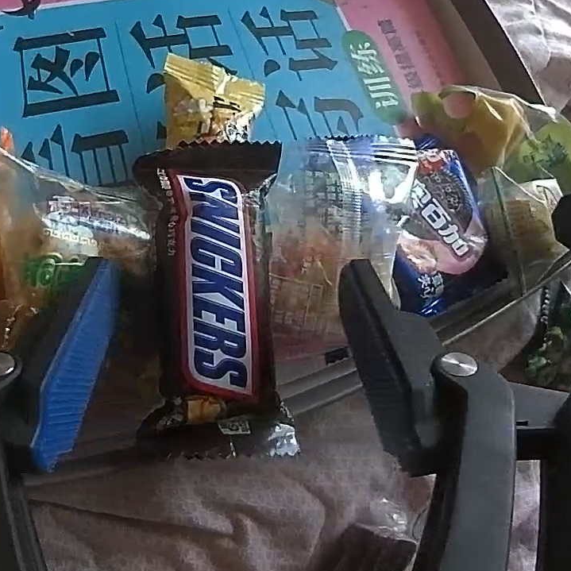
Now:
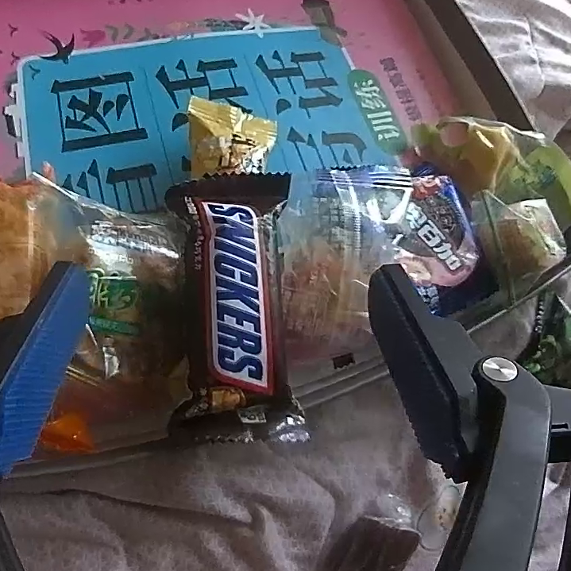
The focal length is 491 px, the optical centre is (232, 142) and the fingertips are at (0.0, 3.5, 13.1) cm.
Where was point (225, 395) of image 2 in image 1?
[203, 406]
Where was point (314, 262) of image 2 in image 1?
[307, 246]
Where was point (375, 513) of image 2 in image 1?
[368, 521]
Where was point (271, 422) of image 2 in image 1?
[257, 433]
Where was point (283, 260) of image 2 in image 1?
[270, 243]
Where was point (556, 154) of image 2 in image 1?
[567, 130]
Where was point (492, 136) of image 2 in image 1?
[501, 109]
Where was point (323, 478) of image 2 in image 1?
[312, 484]
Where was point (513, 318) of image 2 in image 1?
[520, 308]
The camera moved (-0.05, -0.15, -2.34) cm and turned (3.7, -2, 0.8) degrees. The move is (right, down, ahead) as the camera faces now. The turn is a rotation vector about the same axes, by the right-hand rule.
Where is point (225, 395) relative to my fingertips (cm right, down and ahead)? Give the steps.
Match in image 1: (203, 406)
Lens distortion: noticeable, but triangulation still works here
Corrected for the turn = (203, 406) rotated by (-3.7, 2, -0.8) degrees = (223, 448)
Disparity in y = 448 - 395 = 53 px
Pixels from centre = 448 - 142 = 306 px
Depth = (focal length * move down - pixels from centre * move ahead) / disparity = (491 * (-0.15) - 306 * (-2.34)) / 53 = (-73.65 - (-716.04)) / 53 = 642.39 / 53 = 12.1 cm
Right of the camera ≈ -0.2 cm
Down from the camera ≈ 6.9 cm
From the fingertips = (right, down, depth) - fingertips = (-0.2, 6.9, 12.1) - (0.0, 3.5, 13.1) = (-0.2, 3.4, -1.0) cm
Between the fingers? no
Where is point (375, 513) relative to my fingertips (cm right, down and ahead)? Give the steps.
Match in image 1: (368, 521)
Lens distortion: noticeable, but triangulation still works here
Corrected for the turn = (368, 521) rotated by (-3.7, 2, -0.8) degrees = (401, 577)
Disparity in y = 577 - 513 = 64 px
Pixels from centre = 577 - 142 = 435 px
Depth = (focal length * move down - pixels from centre * move ahead) / disparity = (491 * (-0.15) - 435 * (-2.34)) / 64 = (-73.65 - (-1017.9)) / 64 = 944.25 / 64 = 14.8 cm
Right of the camera ≈ 5.7 cm
Down from the camera ≈ 14.8 cm
From the fingertips = (right, down, depth) - fingertips = (5.7, 14.8, 14.8) - (0.0, 3.5, 13.1) = (5.7, 11.3, 1.7) cm
Between the fingers? no
